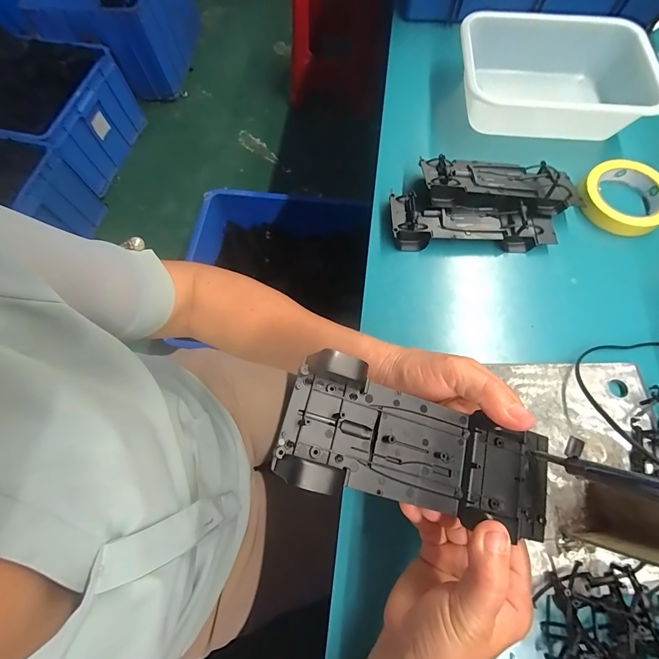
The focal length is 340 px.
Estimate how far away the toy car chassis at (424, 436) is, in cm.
22.1
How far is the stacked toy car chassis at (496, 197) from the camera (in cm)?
40.6
